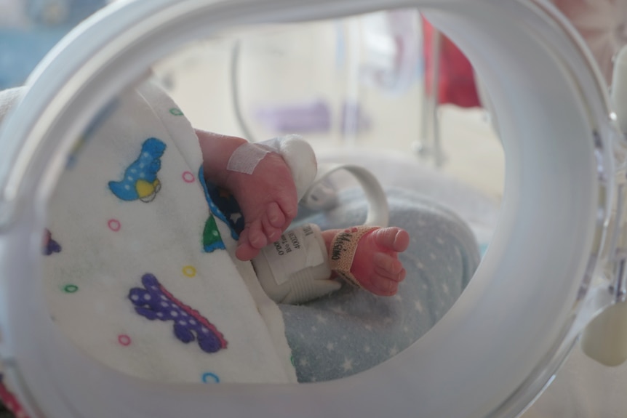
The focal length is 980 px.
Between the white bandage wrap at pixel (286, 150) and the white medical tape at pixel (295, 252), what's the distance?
Approx. 6.2 centimeters.

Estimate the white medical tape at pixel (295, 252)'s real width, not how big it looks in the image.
Approx. 3.3 centimeters.

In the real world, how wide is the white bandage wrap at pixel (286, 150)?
Approx. 3.9 centimeters.

